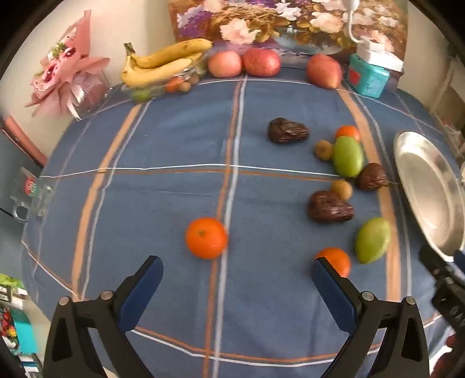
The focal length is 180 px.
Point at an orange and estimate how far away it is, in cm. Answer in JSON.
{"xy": [205, 235], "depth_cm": 16.1}
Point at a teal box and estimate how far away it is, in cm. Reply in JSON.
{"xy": [360, 79], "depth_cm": 23.4}
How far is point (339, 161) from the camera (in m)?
0.177
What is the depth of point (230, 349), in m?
0.139
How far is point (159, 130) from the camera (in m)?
0.265
